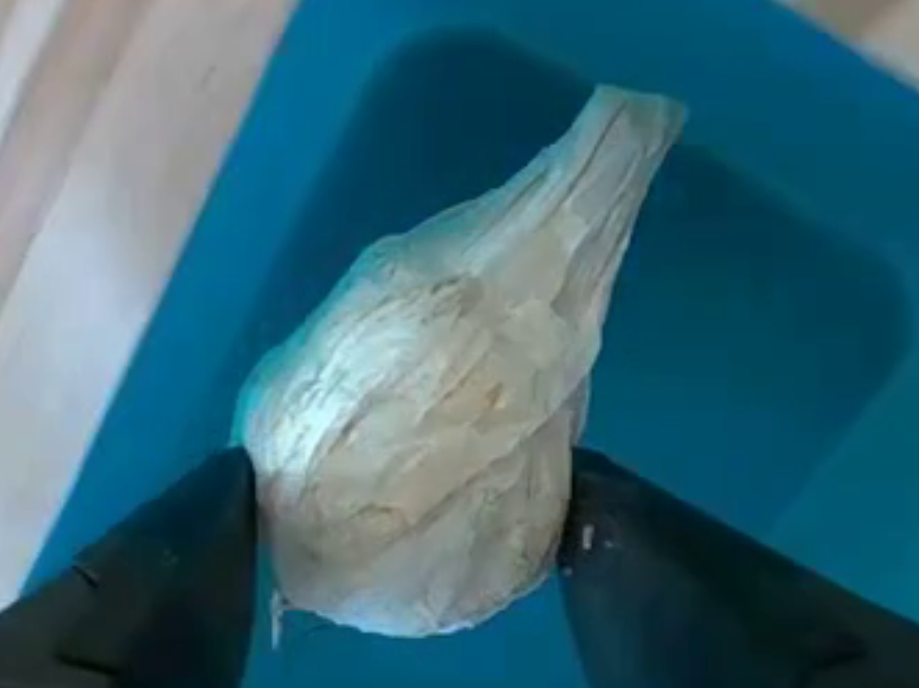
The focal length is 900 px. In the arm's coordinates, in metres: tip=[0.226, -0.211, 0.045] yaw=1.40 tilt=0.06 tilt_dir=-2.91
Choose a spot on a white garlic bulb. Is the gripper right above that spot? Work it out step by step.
White garlic bulb: pixel (445, 389)
Spot straight below the gripper: (416, 497)
Gap right in the image ~ 0.002 m
Gap up in the image ~ 0.018 m
Image right, in the arm's axes = (cos(yaw), sin(yaw)) = (cos(1.40), sin(1.40)) = (0.170, 0.985)
Image up, in the arm's axes = (-sin(yaw), cos(yaw)) = (-0.985, 0.170)
Move = gap right * image right + gap up * image up = 0.002 * (0.170, 0.985) + 0.018 * (-0.985, 0.170) = (-0.017, 0.005) m
New position = tip + move = (0.226, -0.211) + (-0.017, 0.005) = (0.209, -0.206) m
Length of the move = sqrt((-0.017)**2 + 0.005**2) = 0.018 m
Lined up (within 0.02 m)? 0.018 < 0.02, so yes
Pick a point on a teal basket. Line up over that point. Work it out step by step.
Teal basket: pixel (884, 473)
Spot straight below the gripper: (416, 497)
Gap right in the image ~ 0.090 m
Gap up in the image ~ -0.021 m (as if seen from straight overhead; perspective puts the point's pixel above the landing spot)
Image right, in the arm's axes = (cos(yaw), sin(yaw)) = (cos(1.40), sin(1.40)) = (0.170, 0.985)
Image up, in the arm's axes = (-sin(yaw), cos(yaw)) = (-0.985, 0.170)
Move = gap right * image right + gap up * image up = 0.090 * (0.170, 0.985) + (-0.021) * (-0.985, 0.170) = (0.036, 0.085) m
New position = tip + move = (0.226, -0.211) + (0.036, 0.085) = (0.262, -0.126) m
Length of the move = sqrt(0.036**2 + 0.085**2) = 0.092 m
Lined up before the move (within 0.02 m)? 0.092 >= 0.02, so no
